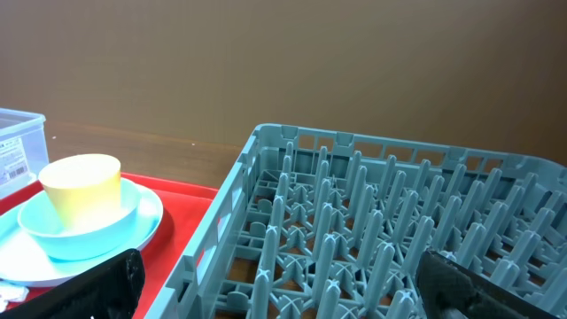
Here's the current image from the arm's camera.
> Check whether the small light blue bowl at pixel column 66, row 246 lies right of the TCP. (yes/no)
No
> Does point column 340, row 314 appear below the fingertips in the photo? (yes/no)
Yes
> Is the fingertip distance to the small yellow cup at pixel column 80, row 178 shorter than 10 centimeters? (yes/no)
No
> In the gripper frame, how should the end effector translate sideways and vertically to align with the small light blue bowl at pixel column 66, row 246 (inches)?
8.6 inches to the left / 5.1 inches down
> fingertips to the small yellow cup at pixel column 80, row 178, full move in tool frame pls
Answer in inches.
8.6 inches to the left / 3.0 inches down / 7.8 inches forward
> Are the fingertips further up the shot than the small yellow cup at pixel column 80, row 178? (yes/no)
No
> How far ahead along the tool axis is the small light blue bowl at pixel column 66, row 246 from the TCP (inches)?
6.0 inches
